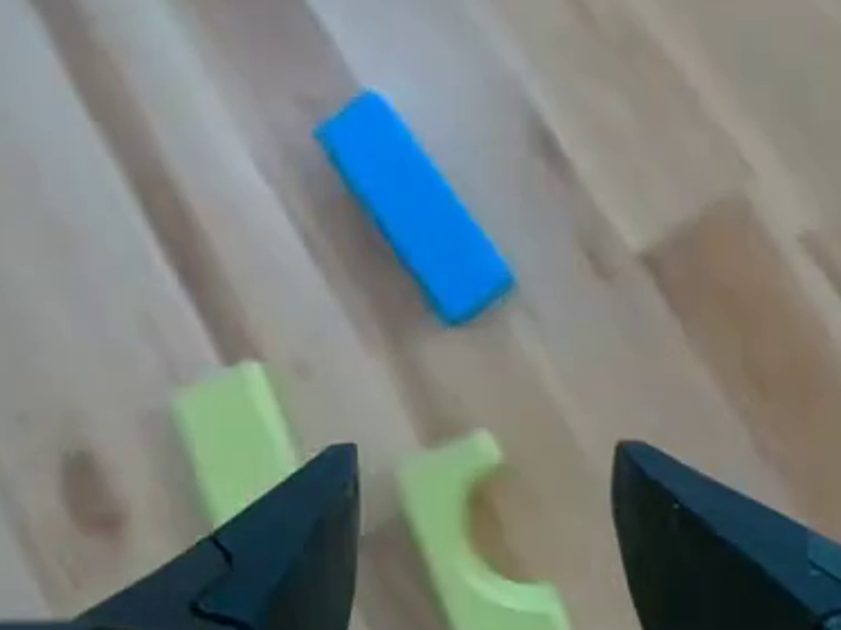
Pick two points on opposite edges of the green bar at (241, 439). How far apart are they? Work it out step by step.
True span ≈ 3.3 cm
Endpoints: (189, 458), (287, 423)
Span in pixels = sqrt((287 - 189)^2 + (458 - 423)^2) = 104 px
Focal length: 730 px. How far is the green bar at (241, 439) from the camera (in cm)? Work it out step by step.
Distance from the camera = focal length * true span / span in pixels = 730 * 3.3 / 104 = 23.2 cm
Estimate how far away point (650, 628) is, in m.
0.092
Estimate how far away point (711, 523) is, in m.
0.077
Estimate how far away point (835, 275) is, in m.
0.220
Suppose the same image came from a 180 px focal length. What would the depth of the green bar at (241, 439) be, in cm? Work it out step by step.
Distance from the camera = focal length * true span / span in pixels = 180 * 3.3 / 104 = 5.7 cm
